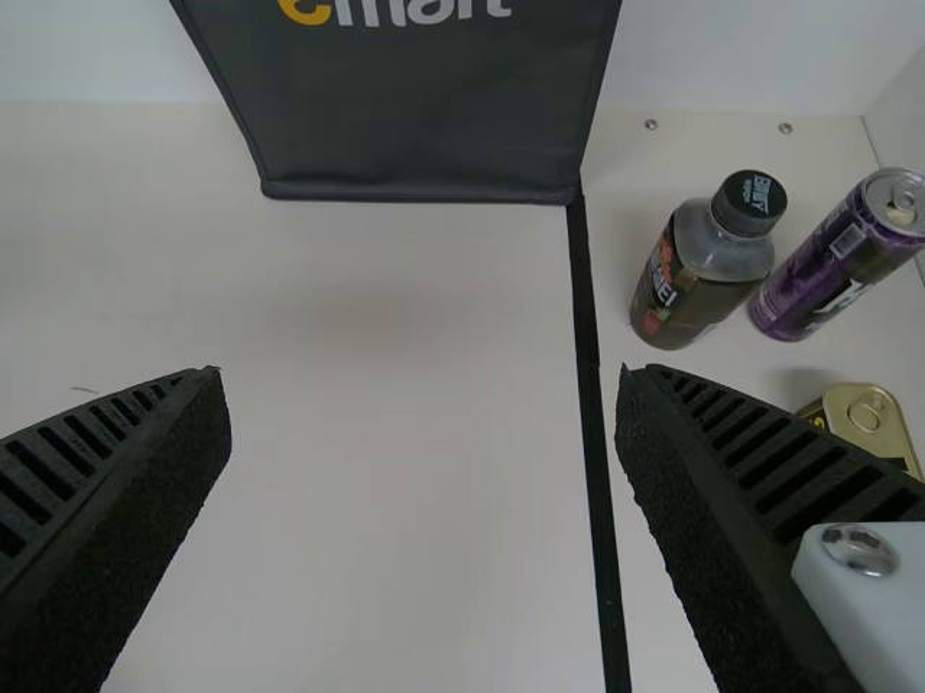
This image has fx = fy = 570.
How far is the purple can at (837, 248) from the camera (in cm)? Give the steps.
Actual size ≈ 5.6 cm
Edge pixels: (819, 226), (869, 288)
Size in the image = √((869 - 819)² + (288 - 226)²) = 80 px
Depth = focal length · actual size / size in the image = 570 · 5.6 / 80 = 39.9 cm
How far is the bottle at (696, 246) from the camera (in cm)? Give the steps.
Actual size ≈ 7.6 cm
Edge pixels: (669, 219), (747, 297)
Size in the image = √((747 - 669)² + (297 - 219)²) = 110 px
Depth = focal length · actual size / size in the image = 570 · 7.6 / 110 = 39.4 cm
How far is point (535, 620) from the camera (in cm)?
39.3
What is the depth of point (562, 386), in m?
0.47
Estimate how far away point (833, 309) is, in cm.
43.2
